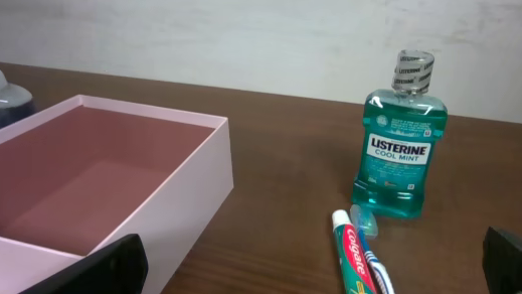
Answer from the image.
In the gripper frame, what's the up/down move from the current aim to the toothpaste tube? 14.8 centimetres down
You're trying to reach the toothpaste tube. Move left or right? right
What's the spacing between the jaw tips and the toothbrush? 21.3 centimetres
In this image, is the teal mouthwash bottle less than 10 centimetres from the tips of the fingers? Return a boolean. false
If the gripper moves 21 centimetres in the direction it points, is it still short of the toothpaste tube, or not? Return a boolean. false
